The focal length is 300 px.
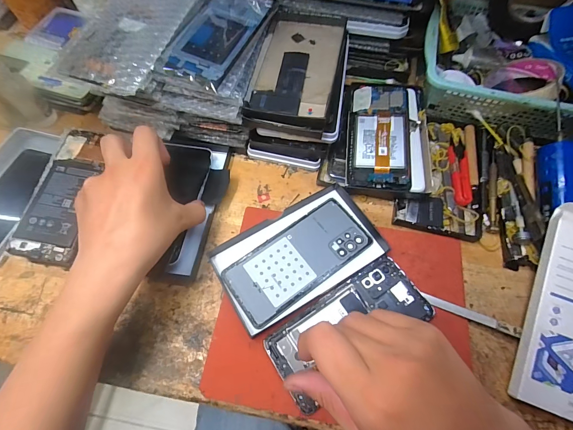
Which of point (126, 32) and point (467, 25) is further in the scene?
point (467, 25)

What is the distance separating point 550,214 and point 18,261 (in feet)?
1.932

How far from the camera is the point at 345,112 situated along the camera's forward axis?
0.408 metres

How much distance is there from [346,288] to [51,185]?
0.352 metres

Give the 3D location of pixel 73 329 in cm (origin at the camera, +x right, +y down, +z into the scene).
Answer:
(-16.0, 8.6, 22.7)

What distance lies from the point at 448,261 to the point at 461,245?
2.8 centimetres

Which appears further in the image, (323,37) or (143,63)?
(323,37)

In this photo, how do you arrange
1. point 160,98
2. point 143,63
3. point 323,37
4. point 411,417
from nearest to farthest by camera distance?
point 411,417, point 143,63, point 160,98, point 323,37

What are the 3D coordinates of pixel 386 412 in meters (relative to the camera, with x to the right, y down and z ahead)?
(0.053, 0.104, 0.160)

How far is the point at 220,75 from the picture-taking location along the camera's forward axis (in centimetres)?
31.8

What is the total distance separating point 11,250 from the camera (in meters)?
0.324

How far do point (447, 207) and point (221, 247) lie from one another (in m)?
0.269

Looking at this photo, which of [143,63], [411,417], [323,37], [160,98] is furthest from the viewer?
[323,37]

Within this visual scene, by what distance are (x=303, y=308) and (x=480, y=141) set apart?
1.042 feet

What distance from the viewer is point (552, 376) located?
27.1 centimetres

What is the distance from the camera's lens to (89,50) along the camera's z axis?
11.89 inches

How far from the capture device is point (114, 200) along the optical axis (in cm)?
25.5

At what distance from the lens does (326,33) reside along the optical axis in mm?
392

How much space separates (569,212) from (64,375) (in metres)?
0.463

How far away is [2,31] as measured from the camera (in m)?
0.504

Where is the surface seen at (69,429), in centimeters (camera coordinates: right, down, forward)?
(-16.9, 16.7, 23.5)

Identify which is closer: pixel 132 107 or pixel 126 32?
pixel 126 32

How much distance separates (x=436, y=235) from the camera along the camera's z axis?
1.158ft
